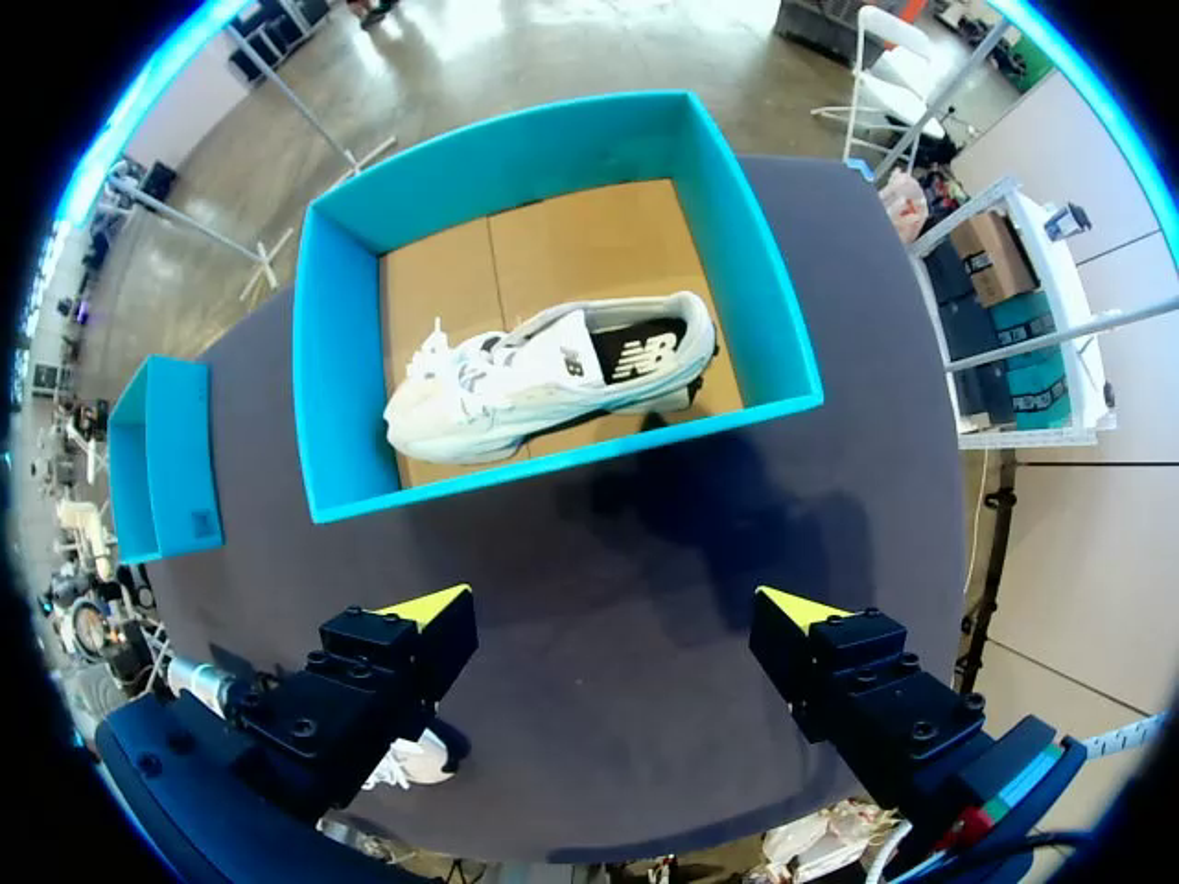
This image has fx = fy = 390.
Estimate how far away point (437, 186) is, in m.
0.284
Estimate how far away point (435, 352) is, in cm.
26.8
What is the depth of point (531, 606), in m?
0.362
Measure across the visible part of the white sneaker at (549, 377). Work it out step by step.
Physical span ≈ 8.3 cm
Opposite edges: (539, 314), (558, 426)
Span in pixels = sqrt((558 - 539)^2 + (426 - 314)^2) = 114 px
